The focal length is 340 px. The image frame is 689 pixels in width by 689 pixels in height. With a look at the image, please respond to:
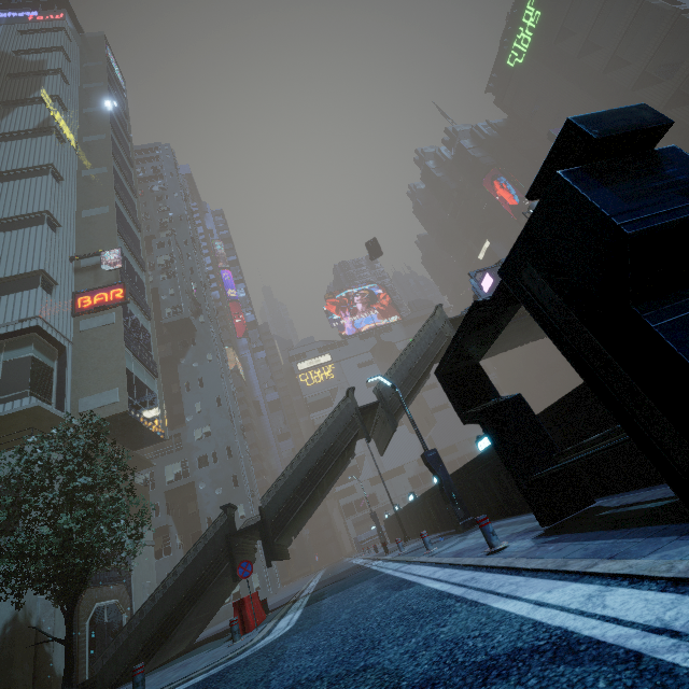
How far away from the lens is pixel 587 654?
2053mm

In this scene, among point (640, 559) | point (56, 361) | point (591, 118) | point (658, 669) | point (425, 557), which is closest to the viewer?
point (658, 669)

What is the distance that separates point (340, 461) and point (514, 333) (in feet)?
43.5

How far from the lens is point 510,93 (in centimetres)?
7150

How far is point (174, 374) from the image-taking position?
44.2 m

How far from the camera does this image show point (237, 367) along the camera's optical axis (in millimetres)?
71562

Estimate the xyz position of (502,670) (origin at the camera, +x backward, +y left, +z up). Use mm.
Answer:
(-2287, -1047, -2162)

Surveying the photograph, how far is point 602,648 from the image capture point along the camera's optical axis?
2039 mm

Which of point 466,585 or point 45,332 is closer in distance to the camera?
point 466,585

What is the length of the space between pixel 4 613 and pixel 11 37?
192ft

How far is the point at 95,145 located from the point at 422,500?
4304cm

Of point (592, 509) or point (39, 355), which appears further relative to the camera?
point (39, 355)

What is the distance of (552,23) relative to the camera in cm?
5969

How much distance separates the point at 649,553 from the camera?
312cm

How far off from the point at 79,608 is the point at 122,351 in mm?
13405

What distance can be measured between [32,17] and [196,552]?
6523 cm

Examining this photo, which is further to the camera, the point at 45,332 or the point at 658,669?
the point at 45,332

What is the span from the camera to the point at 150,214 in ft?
172

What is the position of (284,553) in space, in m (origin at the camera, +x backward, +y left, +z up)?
(-15.95, 2.77, -9.70)

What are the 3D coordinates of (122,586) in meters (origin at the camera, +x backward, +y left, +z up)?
(-19.47, 12.56, -13.66)

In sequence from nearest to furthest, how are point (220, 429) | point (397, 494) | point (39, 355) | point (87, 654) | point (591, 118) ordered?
point (591, 118) → point (87, 654) → point (39, 355) → point (220, 429) → point (397, 494)

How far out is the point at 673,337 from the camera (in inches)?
126

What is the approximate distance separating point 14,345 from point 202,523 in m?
22.0
